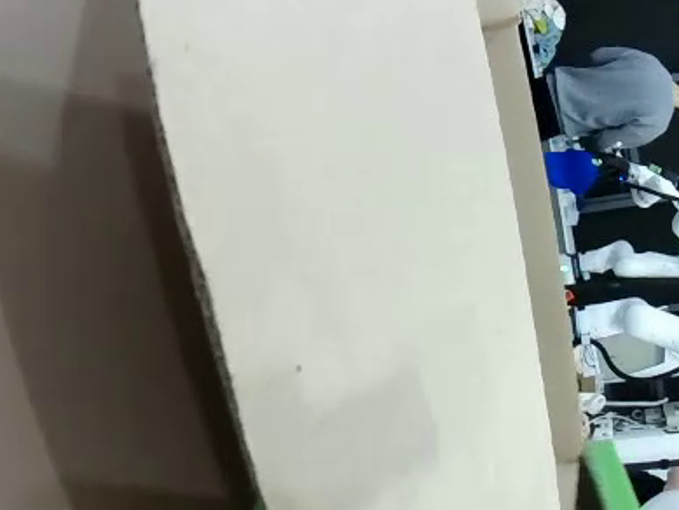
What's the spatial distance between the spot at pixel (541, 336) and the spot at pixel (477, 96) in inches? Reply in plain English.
Around 12.2 inches.
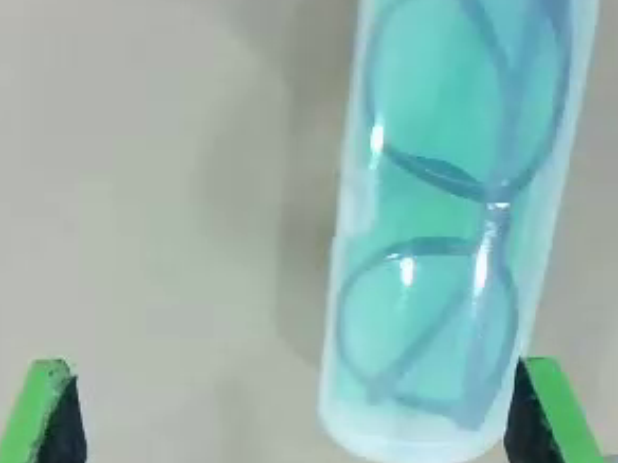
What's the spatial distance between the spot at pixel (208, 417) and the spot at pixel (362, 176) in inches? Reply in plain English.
Around 4.3 inches.
